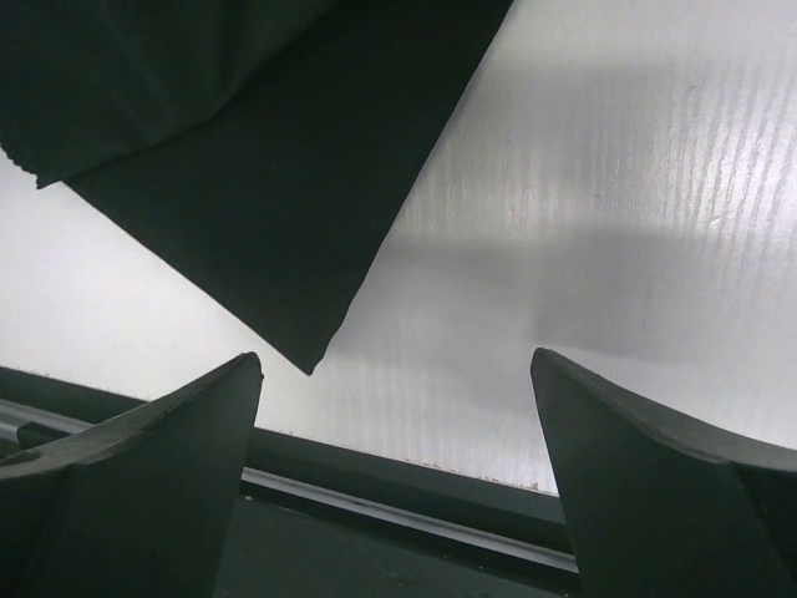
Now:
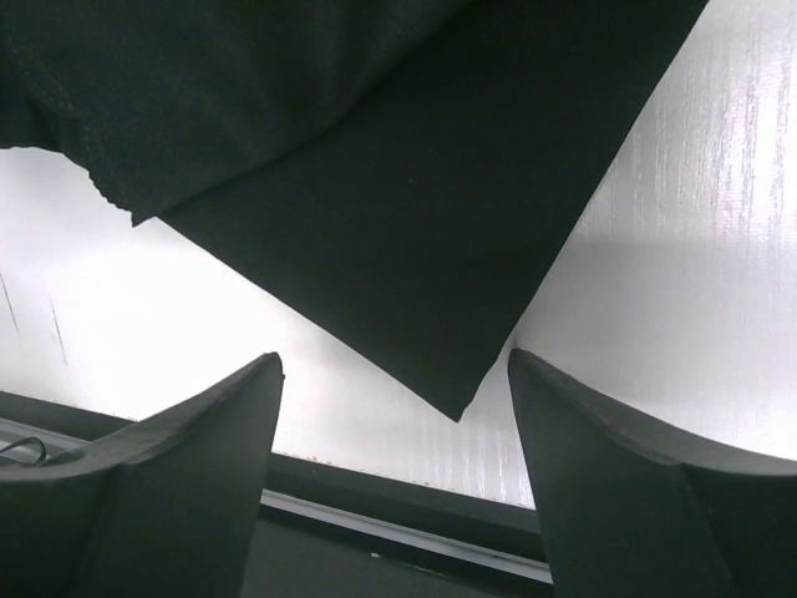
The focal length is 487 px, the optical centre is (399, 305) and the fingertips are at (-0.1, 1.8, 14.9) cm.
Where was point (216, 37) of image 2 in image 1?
[113, 29]
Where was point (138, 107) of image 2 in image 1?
[42, 80]
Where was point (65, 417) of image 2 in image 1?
out of view
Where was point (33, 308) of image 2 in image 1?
out of view
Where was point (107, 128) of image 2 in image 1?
[14, 97]
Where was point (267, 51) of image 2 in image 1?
[159, 46]
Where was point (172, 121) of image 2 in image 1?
[75, 97]
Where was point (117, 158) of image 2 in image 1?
[24, 125]
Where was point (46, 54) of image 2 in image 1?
out of view
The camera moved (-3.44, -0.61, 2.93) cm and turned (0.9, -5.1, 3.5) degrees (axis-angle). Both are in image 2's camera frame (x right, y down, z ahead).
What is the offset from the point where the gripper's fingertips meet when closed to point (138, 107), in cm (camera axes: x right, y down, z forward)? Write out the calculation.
Match in image 1: (42, 80)
Lens distortion: small
Without the rotation = (42, 80) rotated by (-0.9, 5.1, -3.5) degrees = (95, 121)
Disparity in x = 95 - 138 = -43 px
Pixels from centre = 95 - 399 = -304 px
Depth = (focal length * move right - pixels from centre * move ahead) / disparity = (487 * (-3.44) - (-304) * 2.93) / (-43) = (-1675.28 - (-890.72)) / (-43) = -784.56 / (-43) = 18.2 cm
Right of the camera = (x - centre x) * depth / focal length = (138 - 399) * 18.2 / 487 = -9.8 cm
Down from the camera = (y - centre y) * depth / focal length = (107 - 305) * 18.2 / 487 = -7.4 cm
From the fingertips = (right, down, depth) - fingertips = (-9.8, -7.4, 18.2) - (-0.1, 1.8, 14.9) = (-9.7, -9.2, 3.3) cm
Would closing now pinch that exact spot? no
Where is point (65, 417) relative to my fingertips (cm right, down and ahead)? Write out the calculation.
Match in image 1: out of view, so can't triangulate
Estimated depth: about 28.5 cm
Right of the camera: about -19.8 cm
Down from the camera: about 6.7 cm
From the fingertips = (right, down, depth) - fingertips = (-19.8, 6.7, 28.5) - (-0.1, 1.8, 14.9) = (-19.7, 4.9, 13.6) cm
Would closing now pinch that exact spot? no
